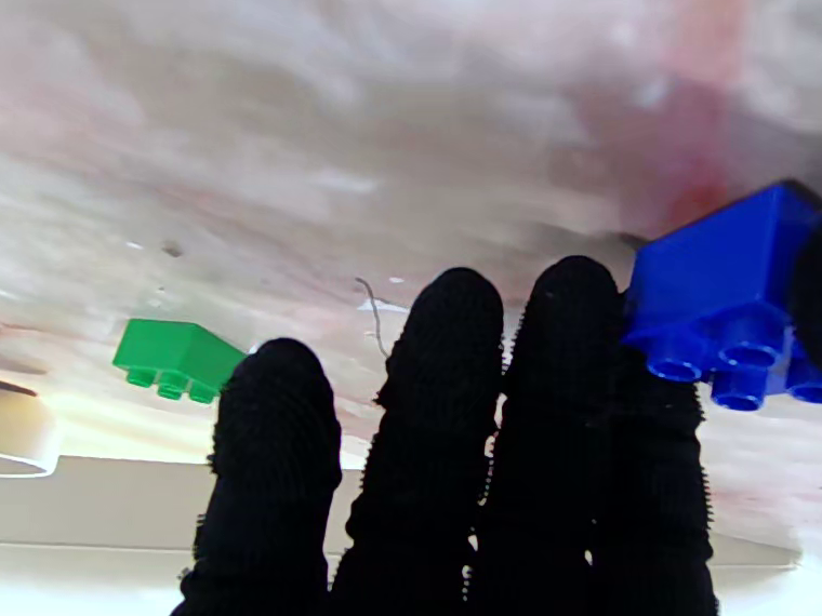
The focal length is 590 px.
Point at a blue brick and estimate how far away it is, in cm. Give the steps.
Location: (708, 332)
Opposite edges: (713, 212), (739, 409)
Apparent span = sqrt((739 - 713)**2 + (409 - 212)**2) = 199 px
Physical span ~ 3.7 cm
Distance from the camera = focal length * physical span / apparent span = 590 * 3.7 / 199 = 11.0 cm
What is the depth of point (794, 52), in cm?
7.4
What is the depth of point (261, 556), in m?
0.102
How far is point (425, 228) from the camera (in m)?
0.128
